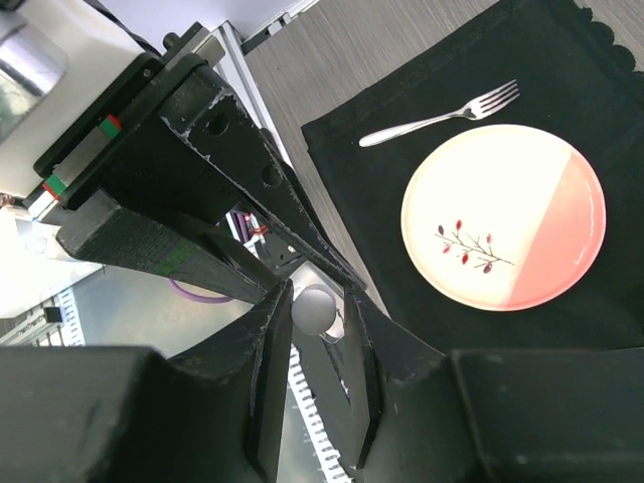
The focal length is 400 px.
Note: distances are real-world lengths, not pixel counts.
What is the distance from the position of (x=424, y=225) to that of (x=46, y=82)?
0.43m

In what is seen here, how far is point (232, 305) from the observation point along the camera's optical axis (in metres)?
0.56

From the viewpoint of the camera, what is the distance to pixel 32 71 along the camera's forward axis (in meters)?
0.07

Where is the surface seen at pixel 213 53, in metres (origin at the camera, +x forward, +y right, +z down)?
(0.122, -0.034, -0.058)

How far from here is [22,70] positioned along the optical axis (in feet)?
0.22

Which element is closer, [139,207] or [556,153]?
[139,207]

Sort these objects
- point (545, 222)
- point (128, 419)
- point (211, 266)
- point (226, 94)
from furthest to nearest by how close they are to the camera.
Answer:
point (545, 222), point (211, 266), point (226, 94), point (128, 419)

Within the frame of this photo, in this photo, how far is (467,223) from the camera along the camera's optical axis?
448mm

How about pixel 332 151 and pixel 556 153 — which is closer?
pixel 556 153

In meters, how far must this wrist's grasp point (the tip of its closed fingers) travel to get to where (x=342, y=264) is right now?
0.03

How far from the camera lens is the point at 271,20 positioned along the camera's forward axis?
24.73 inches

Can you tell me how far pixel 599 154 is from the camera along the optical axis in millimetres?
412

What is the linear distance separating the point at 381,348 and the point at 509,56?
49.2 centimetres

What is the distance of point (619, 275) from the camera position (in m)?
0.39

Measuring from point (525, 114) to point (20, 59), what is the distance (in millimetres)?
484

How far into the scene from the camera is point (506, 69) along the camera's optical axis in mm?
458

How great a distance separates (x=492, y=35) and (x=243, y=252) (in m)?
0.45

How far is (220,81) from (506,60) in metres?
0.45

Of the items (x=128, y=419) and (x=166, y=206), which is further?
(x=166, y=206)

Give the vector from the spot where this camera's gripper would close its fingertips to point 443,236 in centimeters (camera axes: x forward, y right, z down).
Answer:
(30.6, 14.1, -2.3)

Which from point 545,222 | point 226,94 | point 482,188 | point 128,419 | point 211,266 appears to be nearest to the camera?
point 128,419

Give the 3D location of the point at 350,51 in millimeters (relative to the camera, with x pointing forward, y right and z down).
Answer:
(541, 38, -261)

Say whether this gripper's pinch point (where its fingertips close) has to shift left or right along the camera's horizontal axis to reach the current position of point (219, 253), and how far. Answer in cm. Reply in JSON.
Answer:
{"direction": "left", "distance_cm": 3.8}

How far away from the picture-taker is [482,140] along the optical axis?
451mm

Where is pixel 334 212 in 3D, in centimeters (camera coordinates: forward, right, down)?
(51.7, 1.5, -3.7)

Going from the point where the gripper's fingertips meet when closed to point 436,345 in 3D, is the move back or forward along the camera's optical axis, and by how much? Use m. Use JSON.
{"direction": "forward", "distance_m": 0.298}

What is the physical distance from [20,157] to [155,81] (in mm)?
43
